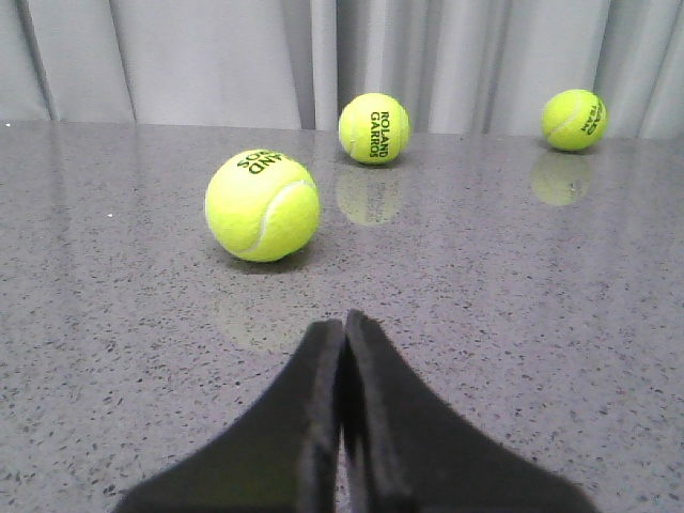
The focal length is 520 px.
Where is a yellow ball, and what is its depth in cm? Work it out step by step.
Location: (262, 207)
Edges: (211, 230), (312, 179)
Size in pixels = sqrt((312 - 211)^2 + (230 - 179)^2) = 113 px
Real size: about 6.6 cm
Distance = focal length * real size / size in pixels = 520 * 6.6 / 113 = 30.4 cm
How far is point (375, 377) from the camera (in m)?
0.09
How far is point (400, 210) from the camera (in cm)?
41.4
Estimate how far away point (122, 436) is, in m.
0.20
